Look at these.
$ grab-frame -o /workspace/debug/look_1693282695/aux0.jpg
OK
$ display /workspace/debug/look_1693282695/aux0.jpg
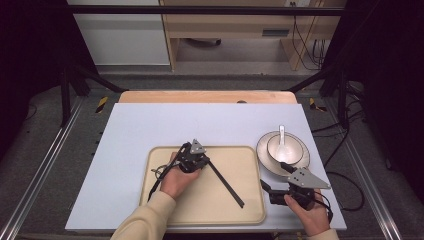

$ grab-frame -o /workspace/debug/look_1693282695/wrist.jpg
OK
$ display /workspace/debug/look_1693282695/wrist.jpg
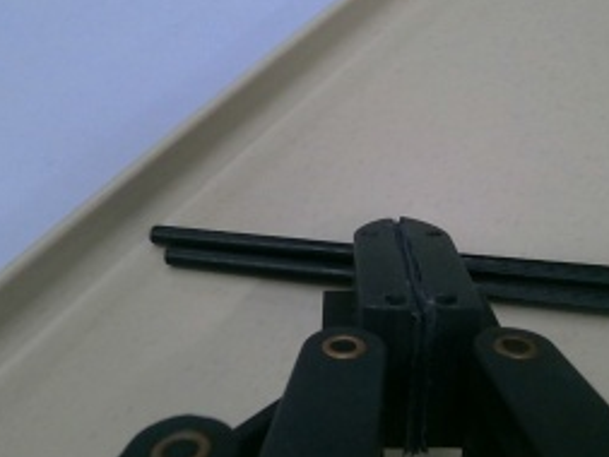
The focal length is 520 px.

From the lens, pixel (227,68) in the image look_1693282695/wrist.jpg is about 6 in away.
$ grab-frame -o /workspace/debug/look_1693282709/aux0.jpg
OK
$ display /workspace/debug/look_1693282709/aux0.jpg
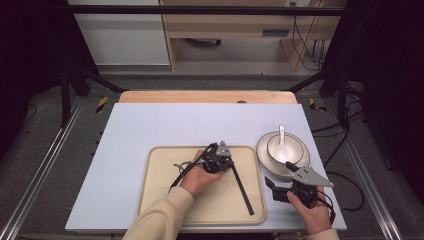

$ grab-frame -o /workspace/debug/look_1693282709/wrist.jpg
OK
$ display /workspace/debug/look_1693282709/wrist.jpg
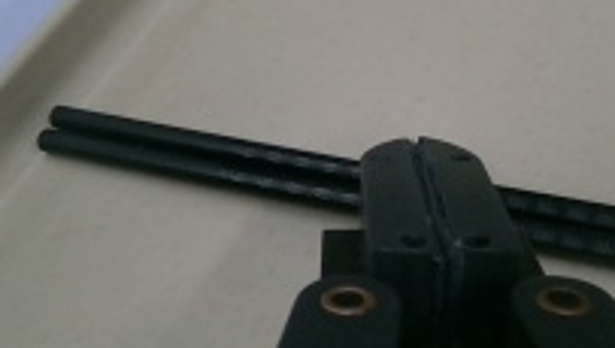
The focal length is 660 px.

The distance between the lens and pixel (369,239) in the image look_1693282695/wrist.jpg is 4 in.
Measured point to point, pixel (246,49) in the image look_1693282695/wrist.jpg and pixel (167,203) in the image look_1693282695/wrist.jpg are 2 in apart.
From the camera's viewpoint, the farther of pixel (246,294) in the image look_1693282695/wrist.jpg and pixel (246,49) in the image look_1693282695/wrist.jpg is pixel (246,49) in the image look_1693282695/wrist.jpg.
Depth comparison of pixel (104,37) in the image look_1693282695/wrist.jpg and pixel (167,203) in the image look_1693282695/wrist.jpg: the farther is pixel (104,37) in the image look_1693282695/wrist.jpg.
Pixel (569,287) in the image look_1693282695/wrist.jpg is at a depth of 4 in.
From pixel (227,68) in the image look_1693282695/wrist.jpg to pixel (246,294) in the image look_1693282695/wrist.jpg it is 3 in.
